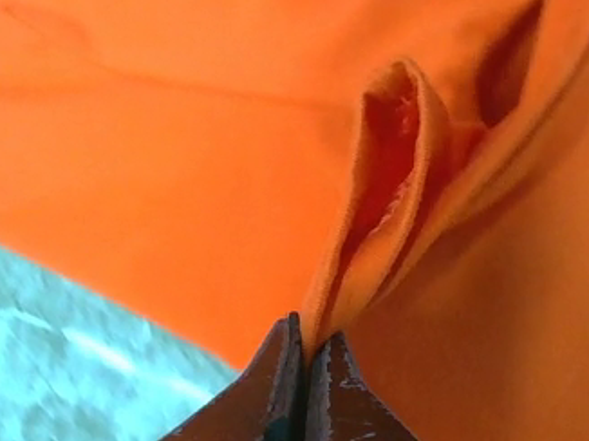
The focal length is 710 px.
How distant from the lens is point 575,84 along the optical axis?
0.563ft

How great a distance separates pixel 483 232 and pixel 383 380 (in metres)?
0.046

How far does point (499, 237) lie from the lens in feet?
0.584

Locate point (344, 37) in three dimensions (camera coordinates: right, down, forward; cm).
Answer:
(1.4, -5.1, 20.0)

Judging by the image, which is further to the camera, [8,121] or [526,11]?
[8,121]

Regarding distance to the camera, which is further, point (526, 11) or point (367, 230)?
point (526, 11)

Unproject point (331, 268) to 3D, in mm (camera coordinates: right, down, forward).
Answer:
(8, 10, 150)

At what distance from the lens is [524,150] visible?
0.174 metres

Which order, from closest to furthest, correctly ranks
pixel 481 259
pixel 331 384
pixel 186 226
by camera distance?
pixel 331 384 < pixel 481 259 < pixel 186 226

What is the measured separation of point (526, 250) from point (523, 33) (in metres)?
0.057

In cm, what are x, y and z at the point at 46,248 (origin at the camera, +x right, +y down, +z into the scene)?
(-8.5, 1.0, 24.9)

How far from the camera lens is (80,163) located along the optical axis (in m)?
0.242

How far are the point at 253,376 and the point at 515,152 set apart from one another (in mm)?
95

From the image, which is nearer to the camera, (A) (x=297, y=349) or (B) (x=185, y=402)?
(A) (x=297, y=349)

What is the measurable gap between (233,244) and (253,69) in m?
0.053

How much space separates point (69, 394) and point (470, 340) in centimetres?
14.6

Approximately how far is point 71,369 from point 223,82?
11.4 centimetres

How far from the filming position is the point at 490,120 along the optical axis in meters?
0.185

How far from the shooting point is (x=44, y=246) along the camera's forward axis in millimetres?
249

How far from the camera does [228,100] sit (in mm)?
219

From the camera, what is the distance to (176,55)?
9.03 inches

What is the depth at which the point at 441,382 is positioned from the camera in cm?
17.9

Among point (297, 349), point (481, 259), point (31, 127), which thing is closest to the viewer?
point (297, 349)
